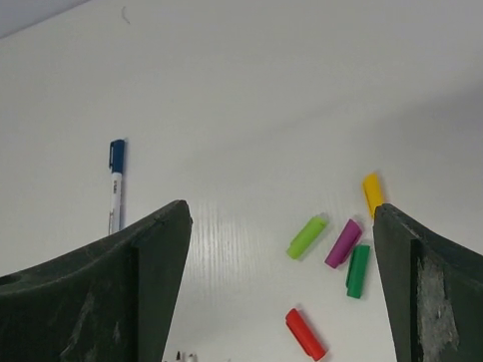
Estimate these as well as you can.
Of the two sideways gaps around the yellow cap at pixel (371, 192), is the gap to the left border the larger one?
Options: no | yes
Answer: yes
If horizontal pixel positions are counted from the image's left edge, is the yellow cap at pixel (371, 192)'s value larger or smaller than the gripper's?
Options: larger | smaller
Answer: larger
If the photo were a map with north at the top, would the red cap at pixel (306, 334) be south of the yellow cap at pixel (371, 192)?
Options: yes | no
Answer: yes
